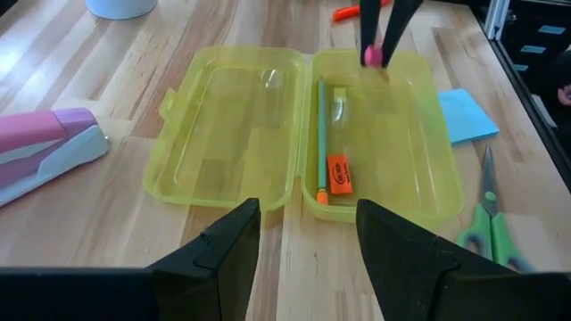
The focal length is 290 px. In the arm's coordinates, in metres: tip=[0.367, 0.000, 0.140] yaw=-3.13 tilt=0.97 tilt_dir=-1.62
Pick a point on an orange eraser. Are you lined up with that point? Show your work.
Orange eraser: at (337, 163)
Going straight down, the gripper lands at: (285, 294)
Error right in the picture ≈ 0.051 m
Error up in the picture ≈ 0.123 m
Picture right, in the arm's axes = (cos(yaw), sin(yaw)) = (cos(-3.13), sin(-3.13)) = (-1.000, -0.012)
Picture up, in the arm's axes = (-sin(yaw), cos(yaw)) = (0.012, -1.000)
Move = error right × picture right + error up × picture up = 0.051 × (-1.000, -0.012) + 0.123 × (0.012, -1.000) = (-0.050, -0.124) m
Target = tip + move = (0.367, 0.000) + (-0.050, -0.124) = (0.317, -0.124) m
Length of the move = √((-0.050)² + (-0.124)²) = 0.134 m
Lined up (within 0.02 m)? 0.134 ≥ 0.02, so no
